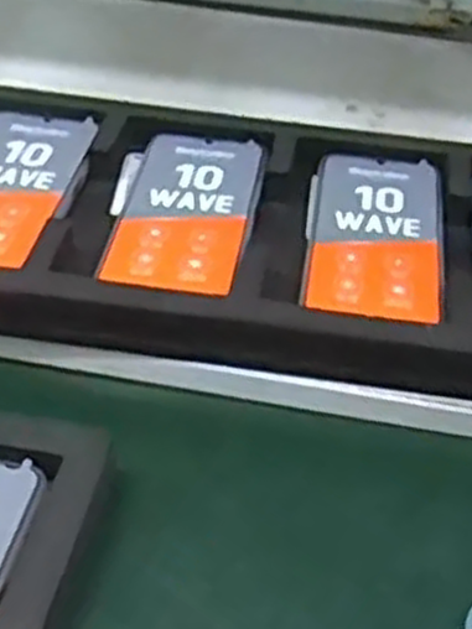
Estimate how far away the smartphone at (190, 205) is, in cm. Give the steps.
Edges: (201, 138), (164, 290)
Physical span parallel to the image plane ≈ 9.6 cm
Span in the image = √((201 − 164)² + (290 − 138)²) = 156 px
Focal length ≈ 980 px
Depth = focal length × physical span ÷ span in the image = 980 × 9.6 ÷ 156 = 60.3 cm
